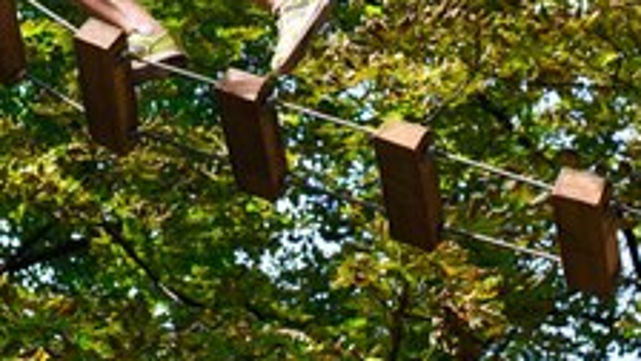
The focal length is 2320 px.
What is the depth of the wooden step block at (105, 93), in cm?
514.6
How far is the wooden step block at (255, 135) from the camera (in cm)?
502.0
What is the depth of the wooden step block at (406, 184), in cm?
499.6
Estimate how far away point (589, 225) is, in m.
4.91
